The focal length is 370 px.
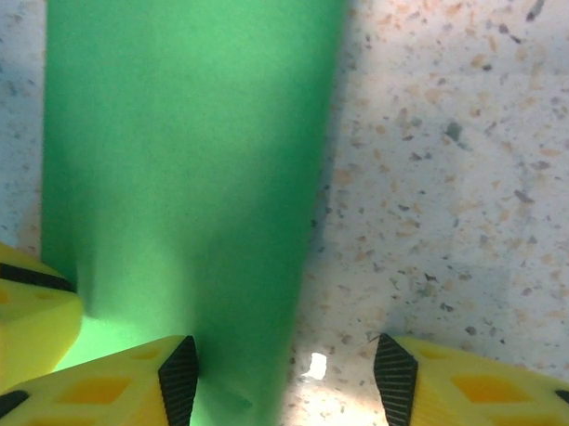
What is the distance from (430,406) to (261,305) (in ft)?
0.159

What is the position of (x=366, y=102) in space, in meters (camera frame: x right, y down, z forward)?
(0.020, -0.026, 0.087)

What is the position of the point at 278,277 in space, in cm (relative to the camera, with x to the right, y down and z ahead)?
(-0.2, 1.7, 9.7)

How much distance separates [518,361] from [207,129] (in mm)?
95

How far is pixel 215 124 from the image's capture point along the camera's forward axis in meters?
0.096

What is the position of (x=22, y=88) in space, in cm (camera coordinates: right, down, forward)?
(-8.3, -4.0, 11.5)

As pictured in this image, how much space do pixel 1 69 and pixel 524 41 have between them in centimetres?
14.7

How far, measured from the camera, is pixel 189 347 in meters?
0.088

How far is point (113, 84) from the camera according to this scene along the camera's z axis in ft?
0.341

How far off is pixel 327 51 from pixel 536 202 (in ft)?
0.192

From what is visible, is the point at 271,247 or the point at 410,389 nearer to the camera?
the point at 410,389

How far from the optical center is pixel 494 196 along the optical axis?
0.082 meters

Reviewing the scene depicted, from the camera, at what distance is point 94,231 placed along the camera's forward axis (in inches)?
4.42

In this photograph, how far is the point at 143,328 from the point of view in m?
0.110

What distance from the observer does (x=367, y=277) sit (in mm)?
92

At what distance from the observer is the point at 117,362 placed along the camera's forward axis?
0.073m

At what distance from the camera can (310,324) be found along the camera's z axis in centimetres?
9.8

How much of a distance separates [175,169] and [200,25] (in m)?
0.038

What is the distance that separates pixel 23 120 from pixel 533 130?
14.3 centimetres

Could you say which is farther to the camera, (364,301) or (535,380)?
(364,301)
